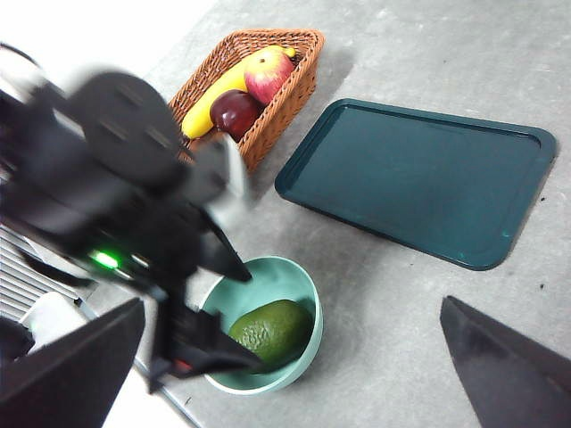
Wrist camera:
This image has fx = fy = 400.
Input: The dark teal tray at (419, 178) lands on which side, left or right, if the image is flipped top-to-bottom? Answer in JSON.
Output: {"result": "right"}
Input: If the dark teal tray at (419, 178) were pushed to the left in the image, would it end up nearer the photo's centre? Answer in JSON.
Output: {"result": "yes"}
